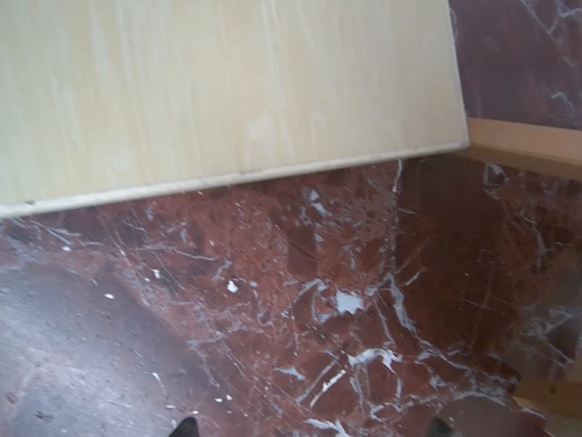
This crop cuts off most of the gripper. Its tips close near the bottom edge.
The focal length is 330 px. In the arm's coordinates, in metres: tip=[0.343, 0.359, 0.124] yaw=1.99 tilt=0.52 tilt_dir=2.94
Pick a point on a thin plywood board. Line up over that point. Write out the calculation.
Thin plywood board: at (60, 81)
Going straight down, the gripper lands at: (254, 323)
Offset right in the picture ≈ -0.082 m
Offset up in the picture ≈ 0.106 m
Picture right, in the arm's axes = (cos(yaw), sin(yaw)) = (cos(1.99), sin(1.99)) = (-0.407, 0.913)
Picture up, in the arm's axes = (-sin(yaw), cos(yaw)) = (-0.913, -0.407)
Move = offset right * picture right + offset up * picture up = -0.082 * (-0.407, 0.913) + 0.106 * (-0.913, -0.407) = (-0.063, -0.118) m
New position = tip + move = (0.343, 0.359) + (-0.063, -0.118) = (0.280, 0.241) m
Length of the move = sqrt((-0.063)^2 + (-0.118)^2) = 0.134 m
Lined up already (within 0.02 m)? 0.134 >= 0.02, so no
